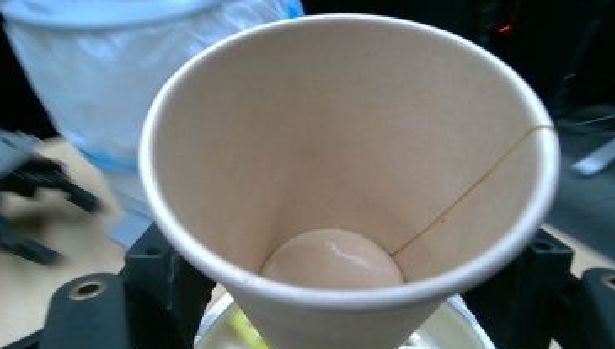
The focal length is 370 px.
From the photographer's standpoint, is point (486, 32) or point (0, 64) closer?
point (0, 64)

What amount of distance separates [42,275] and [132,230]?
105 mm

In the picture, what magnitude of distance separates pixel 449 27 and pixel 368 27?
5.405ft

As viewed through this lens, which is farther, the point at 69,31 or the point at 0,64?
the point at 0,64

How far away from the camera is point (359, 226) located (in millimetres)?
162

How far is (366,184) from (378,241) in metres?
0.032

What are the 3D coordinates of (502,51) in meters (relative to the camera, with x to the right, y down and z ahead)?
(0.993, -0.625, 1.885)

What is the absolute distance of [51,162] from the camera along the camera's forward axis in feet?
1.366

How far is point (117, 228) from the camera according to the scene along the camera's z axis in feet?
1.257

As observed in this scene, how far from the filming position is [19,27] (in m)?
0.251

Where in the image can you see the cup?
(347,167)

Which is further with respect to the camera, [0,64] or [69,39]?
[0,64]

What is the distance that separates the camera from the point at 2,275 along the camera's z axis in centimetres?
37.5

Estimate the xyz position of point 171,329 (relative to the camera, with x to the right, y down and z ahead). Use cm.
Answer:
(-2.7, 3.1, 7.1)

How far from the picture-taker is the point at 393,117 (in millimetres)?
106

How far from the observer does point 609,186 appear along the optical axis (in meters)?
1.425

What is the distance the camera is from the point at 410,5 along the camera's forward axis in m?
1.574

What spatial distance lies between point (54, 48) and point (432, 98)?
0.263 metres
